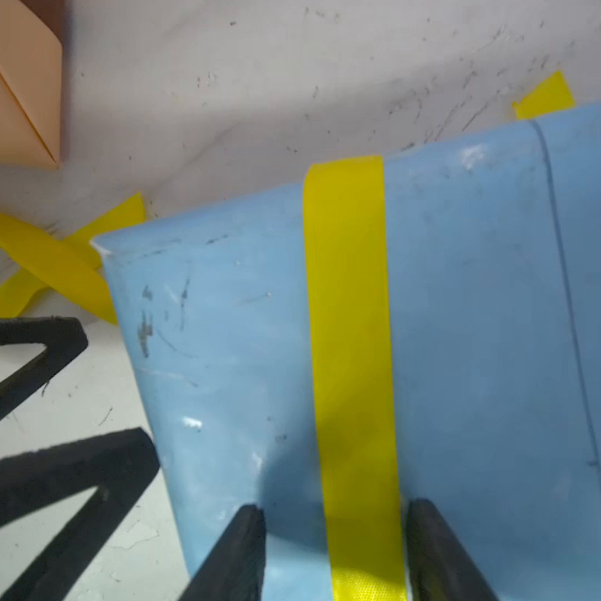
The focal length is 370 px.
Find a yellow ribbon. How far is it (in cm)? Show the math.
Pixel: (347, 331)
Endpoints: (314, 407), (393, 403)
Apparent size = sqrt((393 - 314)^2 + (407 - 403)^2) = 79 px
Actual size ≈ 1.9 cm
Distance = focal length * actual size / apparent size = 370 * 1.9 / 79 = 8.9 cm
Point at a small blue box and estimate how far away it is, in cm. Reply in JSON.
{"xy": [496, 331], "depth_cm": 8.4}
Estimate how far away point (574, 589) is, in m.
0.09
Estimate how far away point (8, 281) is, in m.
0.19
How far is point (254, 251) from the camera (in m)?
0.09
